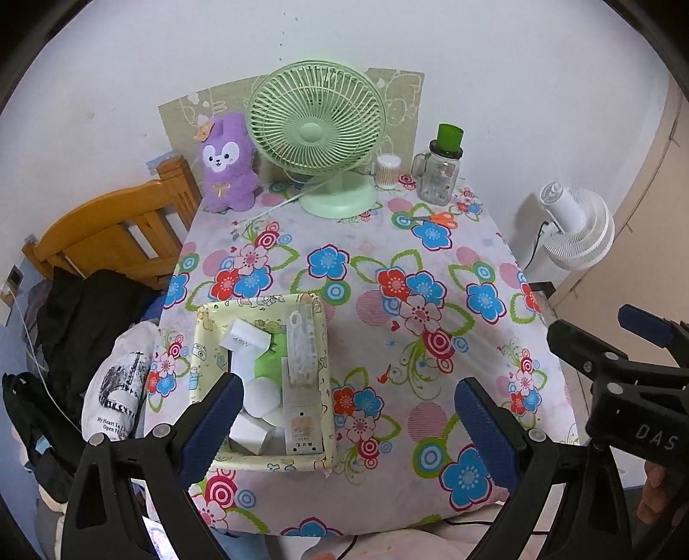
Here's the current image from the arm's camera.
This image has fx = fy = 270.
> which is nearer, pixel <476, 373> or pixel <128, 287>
Pixel <476, 373>
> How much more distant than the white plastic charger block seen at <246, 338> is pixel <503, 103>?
Approx. 124 millimeters
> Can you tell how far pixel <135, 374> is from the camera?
Approx. 465 millimeters
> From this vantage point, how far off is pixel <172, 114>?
Approx. 389 millimeters
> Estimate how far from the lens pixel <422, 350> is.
Approx. 374 millimeters
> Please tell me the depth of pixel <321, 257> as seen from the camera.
Approx. 473 millimeters
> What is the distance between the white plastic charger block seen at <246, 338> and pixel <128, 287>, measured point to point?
Approx. 788 millimeters
